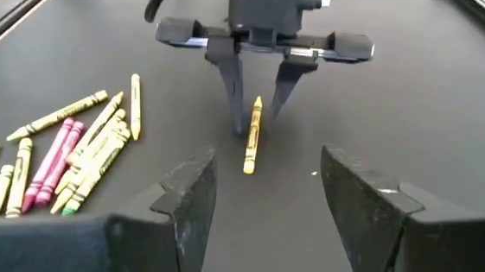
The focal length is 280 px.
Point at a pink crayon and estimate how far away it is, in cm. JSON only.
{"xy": [54, 176], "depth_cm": 22.4}
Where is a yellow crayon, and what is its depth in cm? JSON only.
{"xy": [48, 120], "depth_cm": 26.5}
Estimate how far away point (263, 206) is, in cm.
21.7
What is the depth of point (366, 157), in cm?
25.1
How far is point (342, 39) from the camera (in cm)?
22.5
